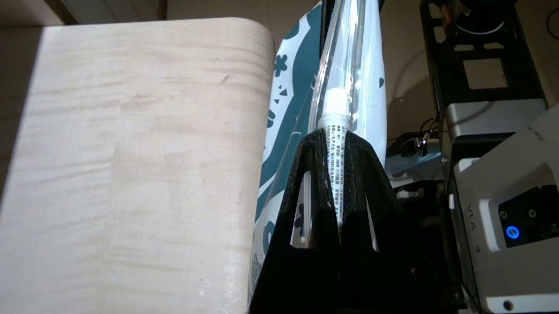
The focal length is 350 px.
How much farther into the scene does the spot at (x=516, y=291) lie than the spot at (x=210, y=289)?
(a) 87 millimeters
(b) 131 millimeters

(a)

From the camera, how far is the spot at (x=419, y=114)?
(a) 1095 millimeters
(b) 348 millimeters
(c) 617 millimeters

(a)

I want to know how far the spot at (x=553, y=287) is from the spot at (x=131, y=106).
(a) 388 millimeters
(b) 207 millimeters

(a)

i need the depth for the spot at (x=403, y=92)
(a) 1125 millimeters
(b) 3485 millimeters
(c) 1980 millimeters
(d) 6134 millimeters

(a)

